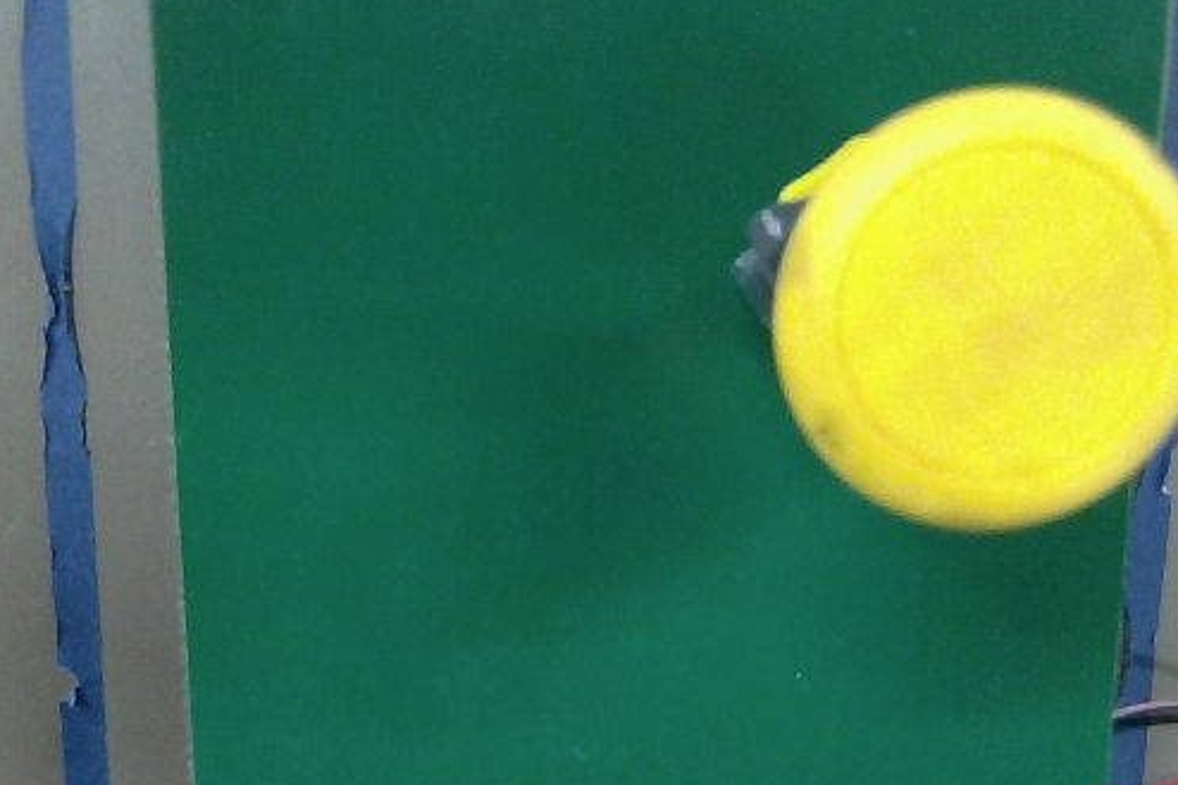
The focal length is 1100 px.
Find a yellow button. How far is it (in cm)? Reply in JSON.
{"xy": [995, 282], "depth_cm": 13.7}
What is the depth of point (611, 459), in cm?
17.0
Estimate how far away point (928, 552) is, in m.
0.174
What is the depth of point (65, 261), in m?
0.231
